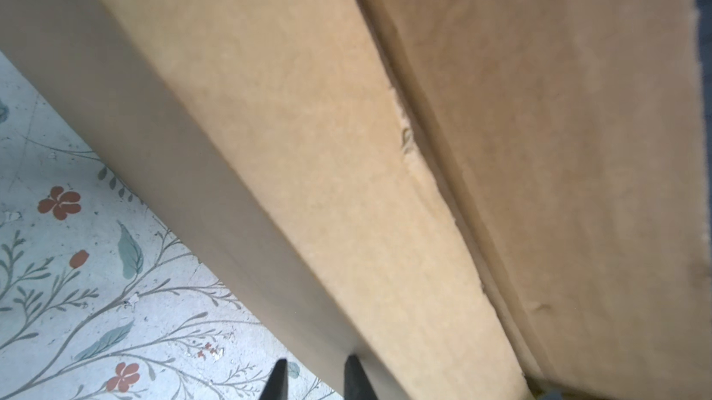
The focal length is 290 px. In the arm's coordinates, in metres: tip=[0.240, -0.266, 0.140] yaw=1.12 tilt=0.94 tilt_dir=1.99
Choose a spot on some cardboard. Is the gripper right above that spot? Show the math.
Cardboard: pixel (538, 49)
Going straight down, the gripper lands at: (182, 325)
Offset right in the image ≈ -0.009 m, after correcting for the viewing angle (in raw pixels, the point is right of the landing spot)
Offset up in the image ≈ 0.067 m
Image right, in the arm's axes = (cos(yaw), sin(yaw)) = (cos(1.12), sin(1.12)) = (0.436, 0.900)
Image up, in the arm's axes = (-sin(yaw), cos(yaw)) = (-0.900, 0.436)
Move = offset right * image right + offset up * image up = -0.009 * (0.436, 0.900) + 0.067 * (-0.900, 0.436) = (-0.064, 0.021) m
Goal = tip + move = (0.240, -0.266) + (-0.064, 0.021) = (0.176, -0.245) m
Length of the move = sqrt((-0.064)^2 + 0.021^2) = 0.067 m
Lined up (within 0.02 m)? 0.067 >= 0.02, so no
